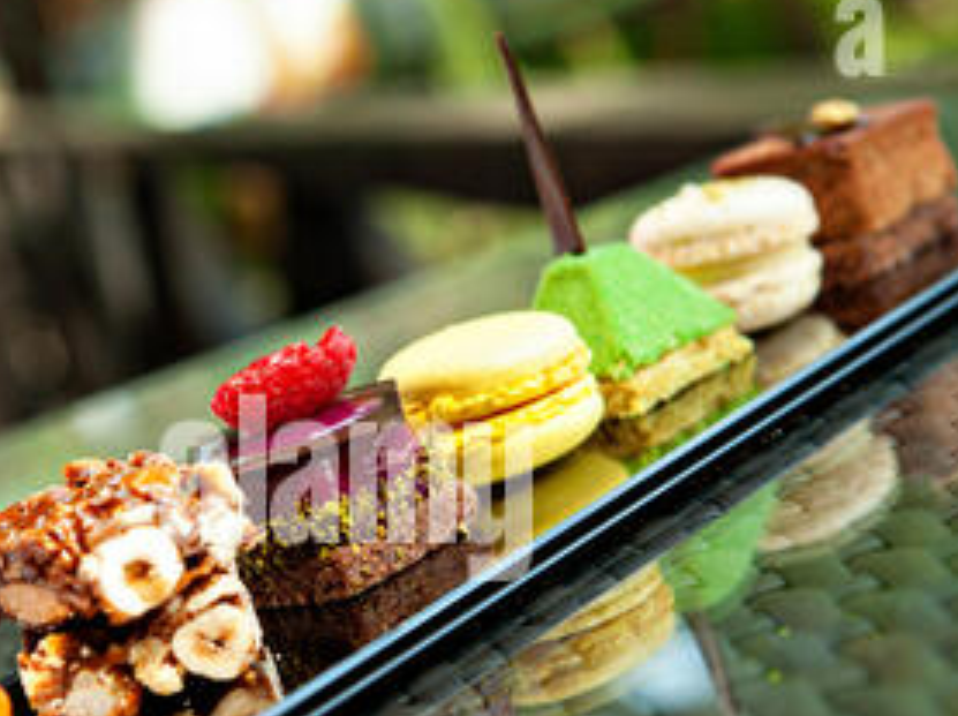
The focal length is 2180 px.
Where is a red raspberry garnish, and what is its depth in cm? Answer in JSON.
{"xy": [292, 382], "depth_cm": 30.7}
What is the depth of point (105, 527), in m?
0.282
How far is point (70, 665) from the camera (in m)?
0.289
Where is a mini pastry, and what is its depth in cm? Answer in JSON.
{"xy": [620, 295], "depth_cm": 34.7}
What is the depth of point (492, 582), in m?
0.289
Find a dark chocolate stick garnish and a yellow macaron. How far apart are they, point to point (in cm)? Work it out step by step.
Dark chocolate stick garnish: pixel (544, 167), depth ≈ 35.3 cm
Yellow macaron: pixel (499, 392), depth ≈ 32.4 cm
Gap in the image plane ≈ 3.9 cm
Depth gap = 35.3 - 32.4 = 2.9 cm
Total distance = √(gap in the image plane² + depth gap²) = √(3.9² + 2.9²) = 4.9 cm
